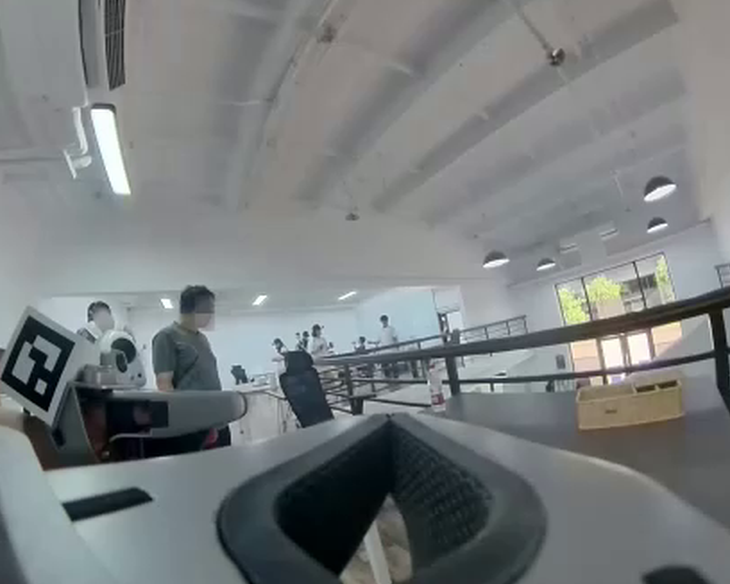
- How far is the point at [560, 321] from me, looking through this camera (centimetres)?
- 512.2 centimetres
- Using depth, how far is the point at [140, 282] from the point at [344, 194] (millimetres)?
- 3361 millimetres
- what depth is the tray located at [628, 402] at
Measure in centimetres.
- 51.0 centimetres
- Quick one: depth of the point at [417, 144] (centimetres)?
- 356.8 centimetres
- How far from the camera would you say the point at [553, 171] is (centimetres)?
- 384.2 centimetres
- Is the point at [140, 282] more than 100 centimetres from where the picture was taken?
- yes
